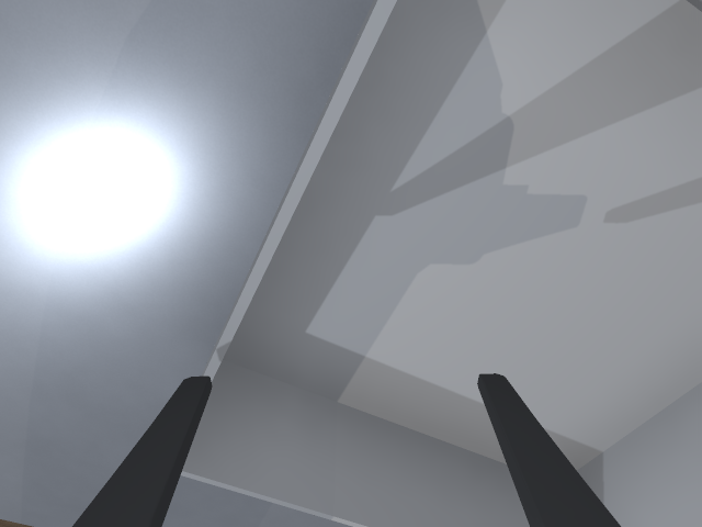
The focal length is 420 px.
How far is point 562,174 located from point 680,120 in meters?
0.037

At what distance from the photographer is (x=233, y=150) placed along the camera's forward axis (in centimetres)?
14.4

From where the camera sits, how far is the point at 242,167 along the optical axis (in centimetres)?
14.7

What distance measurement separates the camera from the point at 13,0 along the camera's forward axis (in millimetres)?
122

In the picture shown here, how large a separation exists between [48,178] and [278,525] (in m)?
0.248

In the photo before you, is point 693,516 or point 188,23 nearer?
point 188,23

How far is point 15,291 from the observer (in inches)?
7.04

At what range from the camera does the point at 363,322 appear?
179 millimetres

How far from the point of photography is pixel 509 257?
16.0 cm

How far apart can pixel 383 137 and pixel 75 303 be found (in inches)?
5.93

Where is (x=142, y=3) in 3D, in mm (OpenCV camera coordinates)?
(-61, -76, 122)

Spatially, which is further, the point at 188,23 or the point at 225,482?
the point at 225,482

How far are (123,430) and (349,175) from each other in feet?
0.634

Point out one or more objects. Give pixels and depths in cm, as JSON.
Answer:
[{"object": "bin", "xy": [476, 260], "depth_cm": 16.1}]

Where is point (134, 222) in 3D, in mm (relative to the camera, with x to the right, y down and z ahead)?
(-83, -16, 160)

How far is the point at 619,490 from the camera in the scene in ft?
0.673

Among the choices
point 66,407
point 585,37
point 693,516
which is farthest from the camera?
point 66,407

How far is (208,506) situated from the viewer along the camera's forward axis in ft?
0.874
